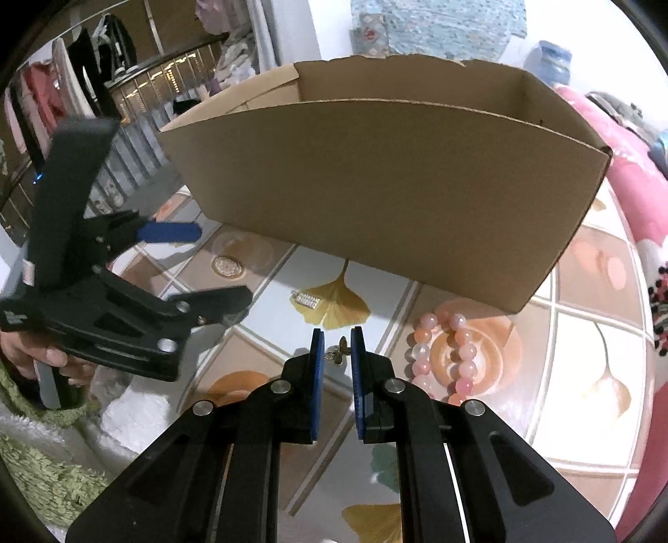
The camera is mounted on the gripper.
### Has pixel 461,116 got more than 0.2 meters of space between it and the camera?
No.

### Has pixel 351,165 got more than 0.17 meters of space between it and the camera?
No.

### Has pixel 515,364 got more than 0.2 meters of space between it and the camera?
No.

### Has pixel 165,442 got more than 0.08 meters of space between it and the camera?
No.

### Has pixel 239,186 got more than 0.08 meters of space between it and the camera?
Yes.

